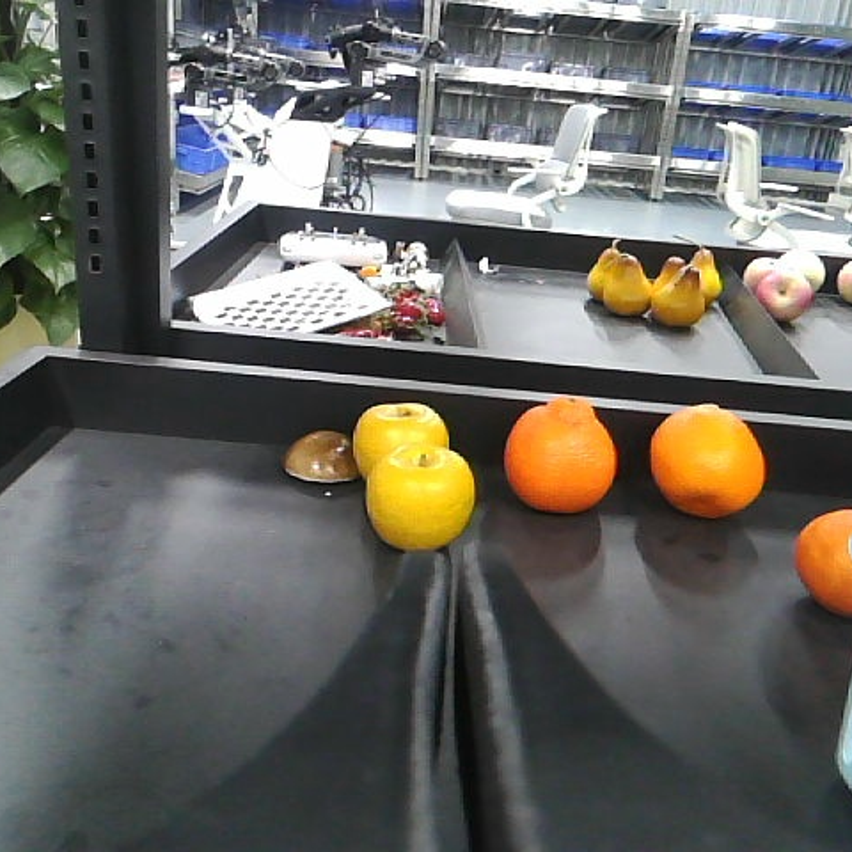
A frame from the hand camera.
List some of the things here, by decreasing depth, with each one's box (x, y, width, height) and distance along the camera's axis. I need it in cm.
1. pink apple: [742, 257, 35, 34]; 148.3 cm
2. yellow pear: [690, 247, 32, 60]; 145.0 cm
3. yellow pear: [588, 240, 33, 60]; 140.7 cm
4. pink apple: [754, 266, 61, 55]; 137.2 cm
5. yellow pear: [653, 256, 34, 37]; 135.0 cm
6. yellow pear: [604, 254, 47, 62]; 134.0 cm
7. yellow pear: [650, 266, 56, 61]; 130.1 cm
8. yellow apple: [351, 403, 98, 74]; 72.9 cm
9. orange fruit: [650, 403, 117, 115]; 72.9 cm
10. orange fruit: [504, 398, 114, 115]; 71.7 cm
11. yellow apple: [366, 444, 110, 106]; 64.3 cm

